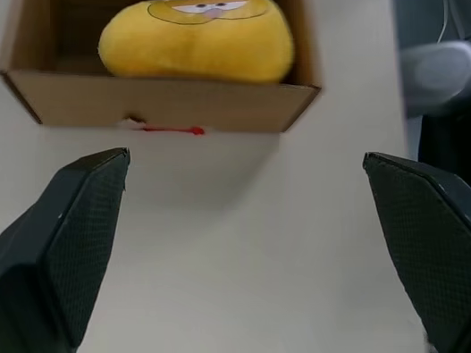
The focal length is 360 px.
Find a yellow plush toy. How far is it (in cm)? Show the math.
Location: (228, 33)
Opposite edges: (107, 26), (290, 35)
Size in the image = sqrt((290 - 107)**2 + (35 - 26)**2) = 183 px
True size ~ 10.5 cm
Distance = focal length * true size / size in the image = 360 * 10.5 / 183 = 20.7 cm
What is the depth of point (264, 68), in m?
0.194
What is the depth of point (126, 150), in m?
0.107
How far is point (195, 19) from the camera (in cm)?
19.4
